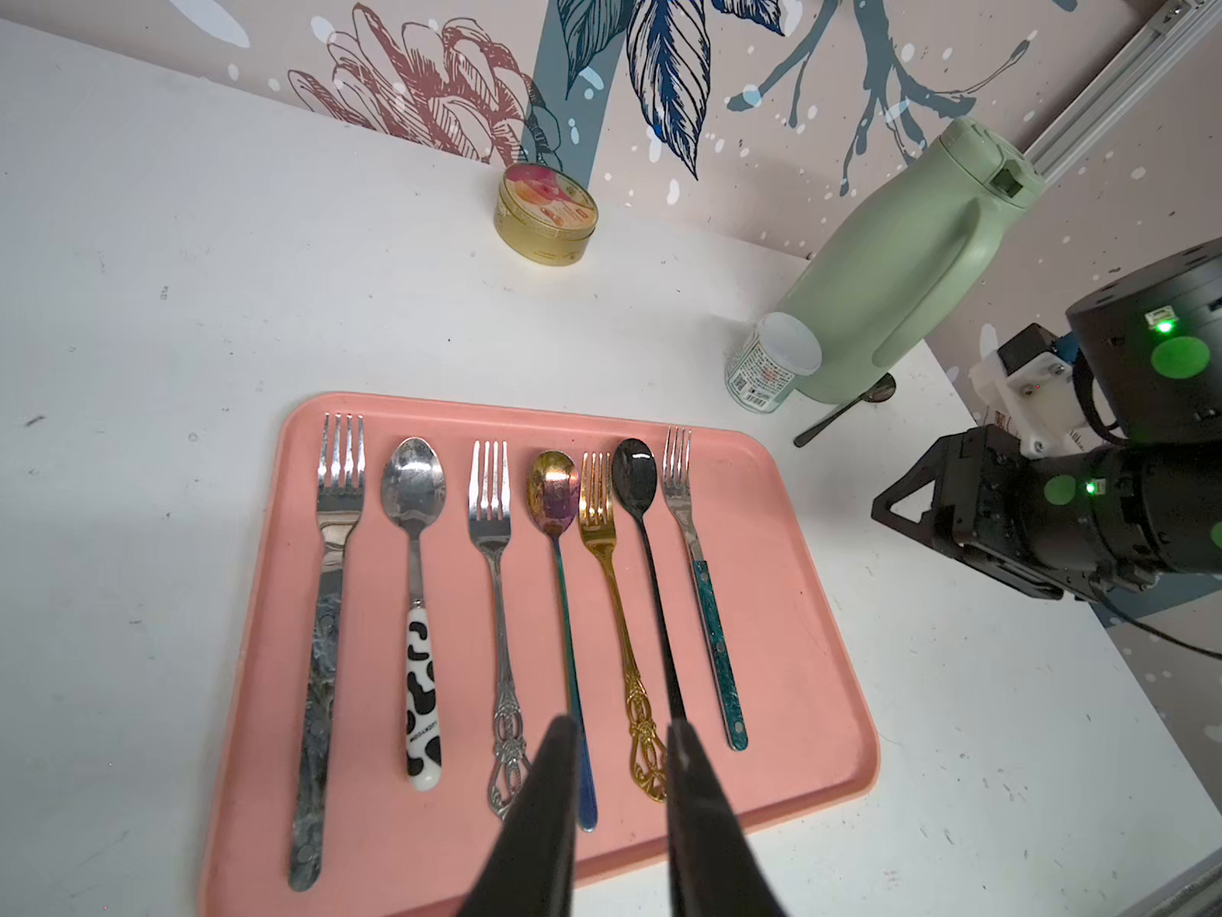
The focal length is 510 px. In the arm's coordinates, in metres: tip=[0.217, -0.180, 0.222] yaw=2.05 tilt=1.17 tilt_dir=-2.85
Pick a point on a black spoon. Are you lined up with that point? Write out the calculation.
Black spoon: at (637, 483)
Where the gripper would land if it went straight down: (450, 820)
Error right in the picture ≈ 0.093 m
Error up in the picture ≈ 0.198 m
Picture right, in the arm's axes = (cos(yaw), sin(yaw)) = (cos(2.05), sin(2.05)) = (-0.461, 0.887)
Picture up, in the arm's axes = (-sin(yaw), cos(yaw)) = (-0.887, -0.461)
Move = error right × picture right + error up × picture up = 0.093 × (-0.461, 0.887) + 0.198 × (-0.887, -0.461) = (-0.218, -0.009) m
New position = tip + move = (0.217, -0.180) + (-0.218, -0.009) = (-0.001, -0.189) m
Distance to move = √((-0.218)² + (-0.009)²) = 0.218 m
Lined up (within 0.02 m)? 0.218 ≥ 0.02, so no
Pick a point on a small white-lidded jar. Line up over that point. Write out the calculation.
Small white-lidded jar: at (771, 366)
Where the gripper would land if it went straight down: (450, 820)
Error right in the picture ≈ 0.213 m
Error up in the picture ≈ 0.328 m
Picture right, in the arm's axes = (cos(yaw), sin(yaw)) = (cos(2.05), sin(2.05)) = (-0.461, 0.887)
Picture up, in the arm's axes = (-sin(yaw), cos(yaw)) = (-0.887, -0.461)
Move = error right × picture right + error up × picture up = 0.213 × (-0.461, 0.887) + 0.328 × (-0.887, -0.461) = (-0.389, 0.038) m
New position = tip + move = (0.217, -0.180) + (-0.389, 0.038) = (-0.172, -0.142) m
Distance to move = √((-0.389)² + 0.038²) = 0.391 m
Lined up already (within 0.02 m)? 0.391 ≥ 0.02, so no
